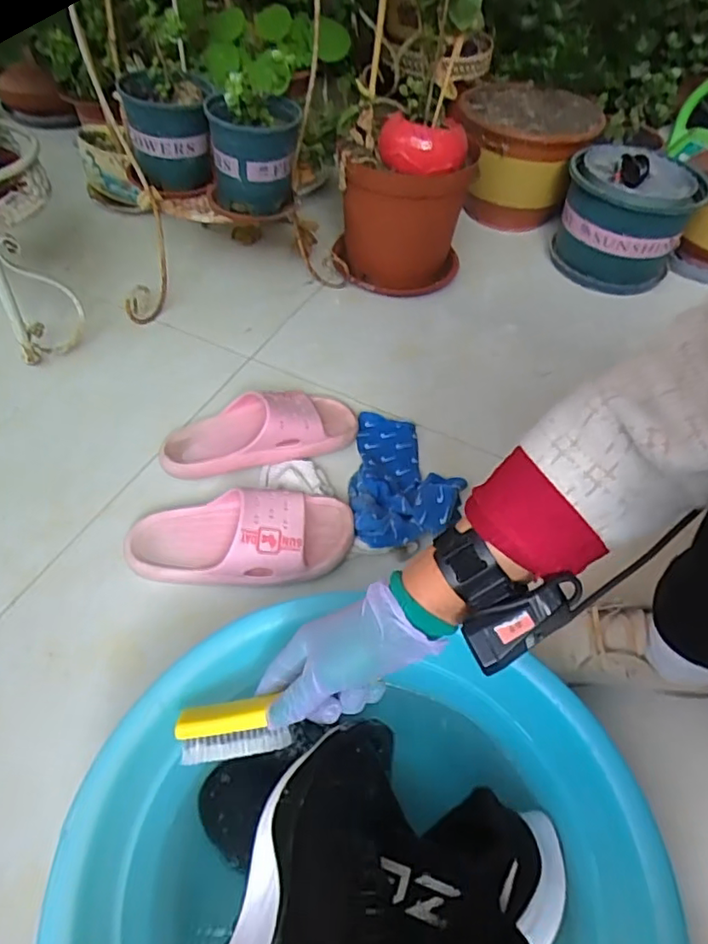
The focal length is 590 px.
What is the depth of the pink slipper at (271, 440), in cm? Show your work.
Edges: (161, 451), (356, 415)
Real size across the view ≈ 26.5 cm
Size in the image = √((356 - 161)² + (451 - 415)²) = 198 px
Depth = focal length · real size / size in the image = 590 · 26.5 / 198 = 79.0 cm
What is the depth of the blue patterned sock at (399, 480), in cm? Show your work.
Edges: (376, 412), (376, 551)
Real size across the view ≈ 17.8 cm
Size in the image = 551 - 412 = 139 px
Depth = focal length · real size / size in the image = 590 · 17.8 / 139 = 75.6 cm
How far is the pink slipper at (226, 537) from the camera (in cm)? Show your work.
Edges: (127, 536), (354, 536)
Real size across the view ≈ 25.7 cm
Size in the image = 354 - 127 = 227 px
Depth = focal length · real size / size in the image = 590 · 25.7 / 227 = 66.8 cm
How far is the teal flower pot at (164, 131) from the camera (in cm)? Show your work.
Edges: (187, 74), (187, 192)
Real size across the view ≈ 17.2 cm
Size in the image = 192 - 74 = 118 px
Depth = focal length · real size / size in the image = 590 · 17.2 / 118 = 86.0 cm
